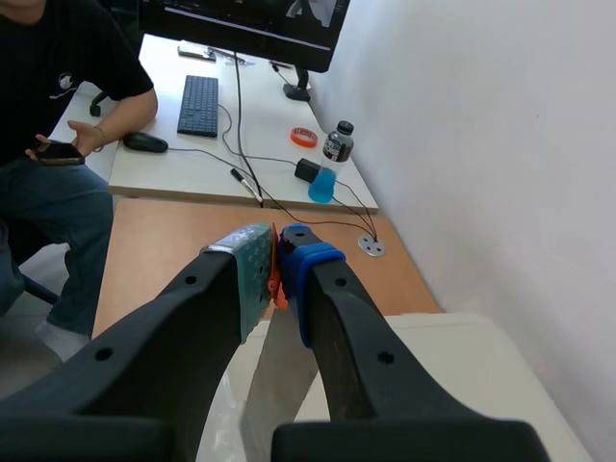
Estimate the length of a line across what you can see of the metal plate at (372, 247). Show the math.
Actual size ~ 7.4 cm
Opposite edges: (358, 240), (385, 252)
Apparent size = sqrt((385 - 358)**2 + (252 - 240)**2) = 30 px
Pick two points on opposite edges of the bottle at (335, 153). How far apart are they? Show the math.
Actual size ~ 22.3 cm
Opposite edges: (318, 201), (347, 122)
Apparent size = sqrt((347 - 318)**2 + (201 - 122)**2) = 84 px
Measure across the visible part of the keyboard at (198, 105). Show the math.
Actual size ~ 10.7 cm
Opposite edges: (182, 104), (217, 108)
Apparent size = sqrt((217 - 182)**2 + (108 - 104)**2) = 35 px
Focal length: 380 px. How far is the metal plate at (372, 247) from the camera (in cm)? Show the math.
Depth = focal length * actual size / apparent size = 380 * 7.4 / 30 = 93.7 cm
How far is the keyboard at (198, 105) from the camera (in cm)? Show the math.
Depth = focal length * actual size / apparent size = 380 * 10.7 / 35 = 116.2 cm
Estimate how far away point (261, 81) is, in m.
1.502
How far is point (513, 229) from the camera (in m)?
0.691
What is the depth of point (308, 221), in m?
0.947
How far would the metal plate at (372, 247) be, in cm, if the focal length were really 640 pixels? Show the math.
Depth = focal length * actual size / apparent size = 640 * 7.4 / 30 = 157.9 cm
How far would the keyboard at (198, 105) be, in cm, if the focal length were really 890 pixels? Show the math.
Depth = focal length * actual size / apparent size = 890 * 10.7 / 35 = 272.1 cm
